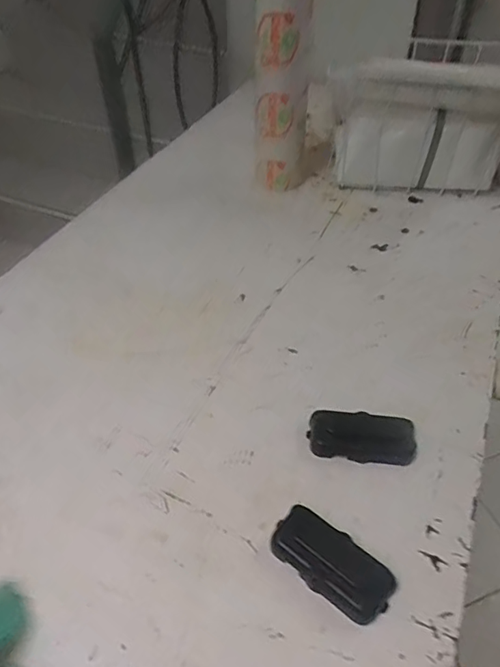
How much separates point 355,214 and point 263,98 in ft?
0.76

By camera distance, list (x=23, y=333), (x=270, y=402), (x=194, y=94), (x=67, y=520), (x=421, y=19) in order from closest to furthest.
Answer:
(x=67, y=520) → (x=270, y=402) → (x=23, y=333) → (x=421, y=19) → (x=194, y=94)

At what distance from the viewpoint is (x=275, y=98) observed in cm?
78.8

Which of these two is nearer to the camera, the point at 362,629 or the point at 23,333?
the point at 362,629

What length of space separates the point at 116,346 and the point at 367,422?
1.083 feet

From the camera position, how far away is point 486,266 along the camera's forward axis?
0.74 metres

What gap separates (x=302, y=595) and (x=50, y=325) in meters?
0.47

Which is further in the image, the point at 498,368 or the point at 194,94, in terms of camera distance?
the point at 194,94

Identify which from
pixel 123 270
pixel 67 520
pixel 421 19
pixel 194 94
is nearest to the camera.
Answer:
pixel 67 520

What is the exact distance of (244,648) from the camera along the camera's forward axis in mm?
411

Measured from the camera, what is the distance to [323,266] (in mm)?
768

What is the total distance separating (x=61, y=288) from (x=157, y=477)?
35.2cm

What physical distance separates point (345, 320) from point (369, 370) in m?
0.10

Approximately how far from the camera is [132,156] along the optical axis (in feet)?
3.65

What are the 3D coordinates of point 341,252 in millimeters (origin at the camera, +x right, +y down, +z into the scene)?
(140, -123, 791)

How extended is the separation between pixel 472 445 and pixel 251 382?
0.25 m

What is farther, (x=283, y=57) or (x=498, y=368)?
(x=283, y=57)

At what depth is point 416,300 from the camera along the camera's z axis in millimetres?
709

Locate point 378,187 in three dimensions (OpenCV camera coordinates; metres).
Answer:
(0.223, -0.254, 0.907)

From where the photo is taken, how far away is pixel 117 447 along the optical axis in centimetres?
54.7

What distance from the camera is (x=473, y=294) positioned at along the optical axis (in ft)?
2.34

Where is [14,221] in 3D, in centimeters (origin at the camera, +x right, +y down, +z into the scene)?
(-83.5, -39.6, 184.7)

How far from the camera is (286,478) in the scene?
0.51 metres
